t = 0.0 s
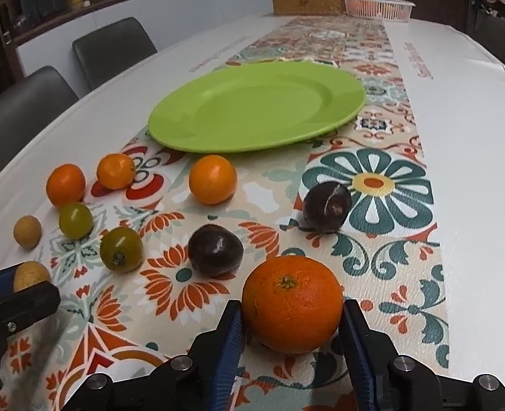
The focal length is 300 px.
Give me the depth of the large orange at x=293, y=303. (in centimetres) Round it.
Approx. 10 cm
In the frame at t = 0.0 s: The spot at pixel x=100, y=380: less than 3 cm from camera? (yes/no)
No
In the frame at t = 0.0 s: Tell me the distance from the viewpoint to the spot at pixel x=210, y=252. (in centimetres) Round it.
Approx. 15 cm
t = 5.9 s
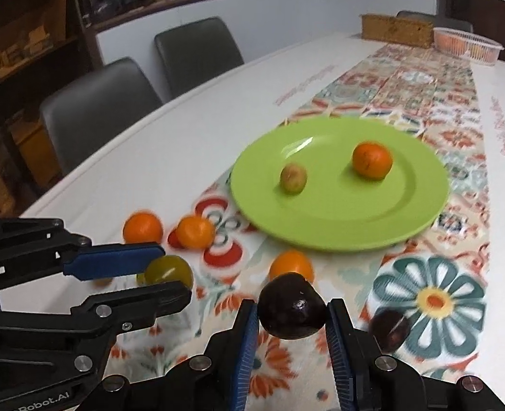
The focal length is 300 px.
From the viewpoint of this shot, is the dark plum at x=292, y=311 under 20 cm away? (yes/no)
Yes
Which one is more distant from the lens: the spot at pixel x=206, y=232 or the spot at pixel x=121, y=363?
The spot at pixel x=206, y=232
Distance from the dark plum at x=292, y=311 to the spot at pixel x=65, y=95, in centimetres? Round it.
Approx. 94 cm
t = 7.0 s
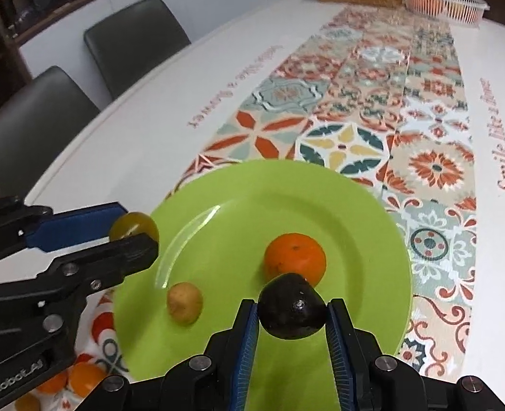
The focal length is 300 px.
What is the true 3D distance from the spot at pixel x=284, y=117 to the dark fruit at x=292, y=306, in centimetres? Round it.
Approx. 27 cm
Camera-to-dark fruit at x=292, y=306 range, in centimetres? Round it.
Approx. 11 cm
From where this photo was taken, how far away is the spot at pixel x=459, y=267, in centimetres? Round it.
Approx. 18 cm
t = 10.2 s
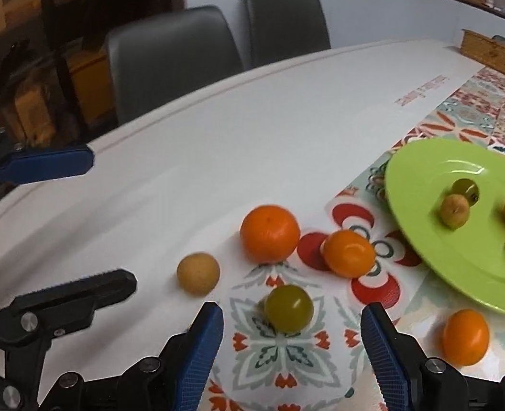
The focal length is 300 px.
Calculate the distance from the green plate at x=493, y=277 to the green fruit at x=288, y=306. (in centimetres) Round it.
Approx. 16 cm
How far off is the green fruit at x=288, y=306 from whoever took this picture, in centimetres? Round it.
Approx. 16 cm
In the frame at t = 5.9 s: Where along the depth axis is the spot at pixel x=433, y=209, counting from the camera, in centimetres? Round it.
Approx. 22 cm
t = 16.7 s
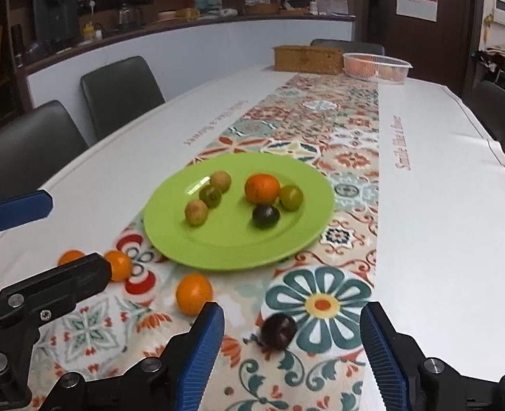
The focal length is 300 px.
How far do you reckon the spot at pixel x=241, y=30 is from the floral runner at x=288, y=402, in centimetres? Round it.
Approx. 221 cm
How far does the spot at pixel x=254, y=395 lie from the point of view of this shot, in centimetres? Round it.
Approx. 18 cm
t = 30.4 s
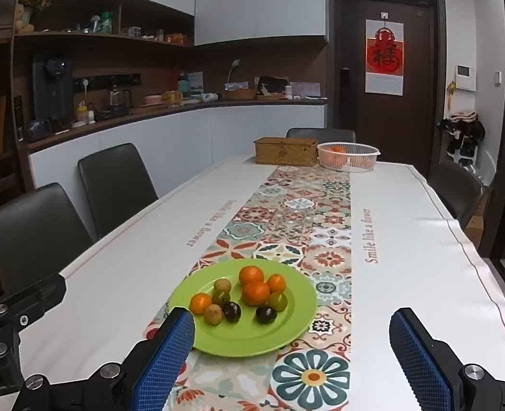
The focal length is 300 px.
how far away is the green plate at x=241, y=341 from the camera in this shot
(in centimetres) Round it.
Approx. 35 cm
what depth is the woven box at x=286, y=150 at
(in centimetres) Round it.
Approx. 120 cm
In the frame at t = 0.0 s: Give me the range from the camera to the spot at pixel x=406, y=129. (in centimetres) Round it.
Approx. 24 cm
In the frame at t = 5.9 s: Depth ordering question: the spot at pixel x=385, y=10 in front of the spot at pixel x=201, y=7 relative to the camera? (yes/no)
No
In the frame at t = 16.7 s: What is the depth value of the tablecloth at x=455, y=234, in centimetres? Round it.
Approx. 28 cm
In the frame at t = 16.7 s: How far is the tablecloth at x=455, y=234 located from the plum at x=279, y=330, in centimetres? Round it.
Approx. 24 cm
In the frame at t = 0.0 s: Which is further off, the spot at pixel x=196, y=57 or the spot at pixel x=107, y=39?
The spot at pixel x=107, y=39
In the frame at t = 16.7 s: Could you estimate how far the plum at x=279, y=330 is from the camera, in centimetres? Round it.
Approx. 20 cm
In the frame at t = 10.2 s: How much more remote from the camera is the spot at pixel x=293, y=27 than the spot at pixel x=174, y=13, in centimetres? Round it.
Approx. 27 cm
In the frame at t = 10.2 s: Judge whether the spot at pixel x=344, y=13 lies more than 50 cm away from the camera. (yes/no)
Yes
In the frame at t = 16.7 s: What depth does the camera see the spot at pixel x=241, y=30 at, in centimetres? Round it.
Approx. 187 cm
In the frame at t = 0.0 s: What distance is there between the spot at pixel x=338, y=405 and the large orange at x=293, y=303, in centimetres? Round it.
Approx. 5 cm
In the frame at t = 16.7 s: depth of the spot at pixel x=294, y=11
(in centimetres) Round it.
Approx. 178 cm
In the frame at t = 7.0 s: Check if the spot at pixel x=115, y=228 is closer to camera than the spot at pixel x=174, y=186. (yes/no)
Yes
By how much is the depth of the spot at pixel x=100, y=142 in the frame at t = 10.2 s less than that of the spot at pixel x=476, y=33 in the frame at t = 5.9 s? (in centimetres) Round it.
110 cm
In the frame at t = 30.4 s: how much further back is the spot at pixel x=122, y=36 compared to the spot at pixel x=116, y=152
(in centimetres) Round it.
Approx. 19 cm
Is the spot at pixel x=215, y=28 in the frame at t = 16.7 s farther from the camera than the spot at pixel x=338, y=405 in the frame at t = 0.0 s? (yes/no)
Yes
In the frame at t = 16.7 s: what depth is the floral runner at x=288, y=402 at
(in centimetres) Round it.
Approx. 17 cm
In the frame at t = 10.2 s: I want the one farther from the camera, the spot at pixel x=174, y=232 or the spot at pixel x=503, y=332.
The spot at pixel x=174, y=232
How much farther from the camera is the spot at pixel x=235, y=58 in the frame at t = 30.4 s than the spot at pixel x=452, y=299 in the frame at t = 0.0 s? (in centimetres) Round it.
216 cm
